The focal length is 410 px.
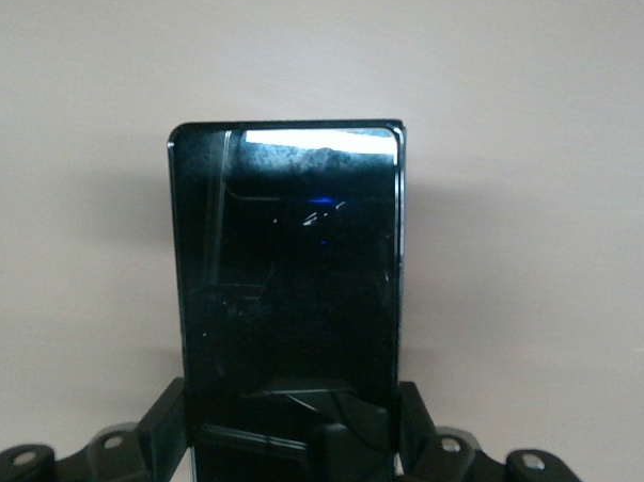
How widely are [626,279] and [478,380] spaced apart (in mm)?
78

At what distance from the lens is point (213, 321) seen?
0.402ft

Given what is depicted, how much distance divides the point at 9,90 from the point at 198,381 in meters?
0.14

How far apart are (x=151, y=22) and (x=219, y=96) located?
0.04 m

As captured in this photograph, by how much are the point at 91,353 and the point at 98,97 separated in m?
0.11

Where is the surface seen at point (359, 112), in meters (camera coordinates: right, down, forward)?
(0.015, -0.052, 0.168)

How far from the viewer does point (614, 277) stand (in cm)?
17.8

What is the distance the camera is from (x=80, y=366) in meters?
0.19

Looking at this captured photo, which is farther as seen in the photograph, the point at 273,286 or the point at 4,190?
the point at 4,190

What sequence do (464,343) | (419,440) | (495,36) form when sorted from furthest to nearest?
(464,343) → (495,36) → (419,440)

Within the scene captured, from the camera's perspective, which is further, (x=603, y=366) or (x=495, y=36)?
(x=603, y=366)

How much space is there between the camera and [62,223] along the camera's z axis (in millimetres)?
177

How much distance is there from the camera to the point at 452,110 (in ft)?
0.55

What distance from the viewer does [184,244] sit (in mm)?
120

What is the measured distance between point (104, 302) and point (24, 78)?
9.7 centimetres

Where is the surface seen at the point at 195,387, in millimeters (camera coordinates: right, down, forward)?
(-39, 45, 126)

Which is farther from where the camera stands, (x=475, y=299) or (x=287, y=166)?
(x=475, y=299)

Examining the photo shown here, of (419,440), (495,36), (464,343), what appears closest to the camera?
(419,440)

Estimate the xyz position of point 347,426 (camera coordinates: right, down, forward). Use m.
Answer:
(0.008, 0.057, 0.126)

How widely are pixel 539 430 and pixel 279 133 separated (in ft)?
0.60

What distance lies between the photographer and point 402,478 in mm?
90

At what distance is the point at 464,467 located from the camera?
0.328ft

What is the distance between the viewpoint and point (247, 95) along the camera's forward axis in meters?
0.17
